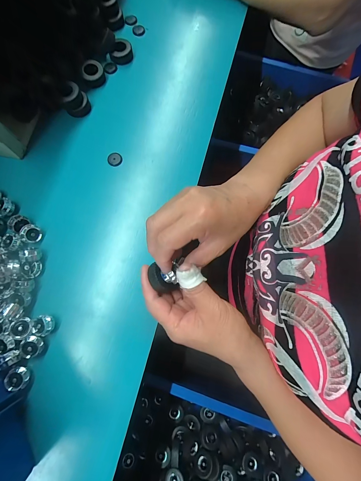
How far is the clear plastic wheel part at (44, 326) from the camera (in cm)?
27.6
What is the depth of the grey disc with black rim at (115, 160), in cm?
34.1
